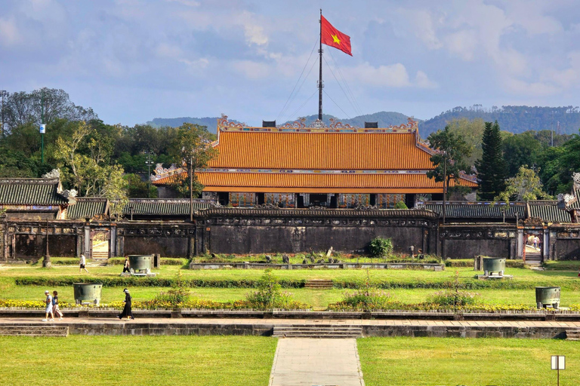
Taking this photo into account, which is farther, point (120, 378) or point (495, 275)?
point (495, 275)

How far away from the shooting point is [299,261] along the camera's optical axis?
198ft

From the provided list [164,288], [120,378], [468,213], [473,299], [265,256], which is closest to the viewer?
[120,378]

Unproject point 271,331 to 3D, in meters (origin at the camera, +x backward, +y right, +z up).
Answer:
(-37.38, -0.81, -6.06)

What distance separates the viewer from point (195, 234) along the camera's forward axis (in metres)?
65.5

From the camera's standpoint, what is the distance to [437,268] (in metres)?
57.2

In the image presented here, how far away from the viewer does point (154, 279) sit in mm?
50031

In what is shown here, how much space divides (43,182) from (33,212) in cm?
250

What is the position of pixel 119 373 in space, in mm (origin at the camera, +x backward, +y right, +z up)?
(-31078, -6191, -6576)

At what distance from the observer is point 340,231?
65.6 metres

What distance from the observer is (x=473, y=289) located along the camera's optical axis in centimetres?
4878

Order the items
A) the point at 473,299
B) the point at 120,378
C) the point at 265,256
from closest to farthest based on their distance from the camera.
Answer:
the point at 120,378 < the point at 473,299 < the point at 265,256

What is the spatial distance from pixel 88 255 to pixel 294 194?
74.8ft

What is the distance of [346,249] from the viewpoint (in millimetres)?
65312

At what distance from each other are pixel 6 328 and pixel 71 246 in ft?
89.0

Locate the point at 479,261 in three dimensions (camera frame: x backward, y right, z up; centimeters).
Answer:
(-5650, 1250, -457)

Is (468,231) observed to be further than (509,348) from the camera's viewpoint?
Yes

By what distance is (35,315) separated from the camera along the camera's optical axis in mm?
39281

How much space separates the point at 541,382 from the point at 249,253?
1483 inches

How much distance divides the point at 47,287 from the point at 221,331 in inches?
652

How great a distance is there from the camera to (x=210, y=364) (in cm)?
3234

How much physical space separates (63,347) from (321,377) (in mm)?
11320

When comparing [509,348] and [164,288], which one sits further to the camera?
[164,288]
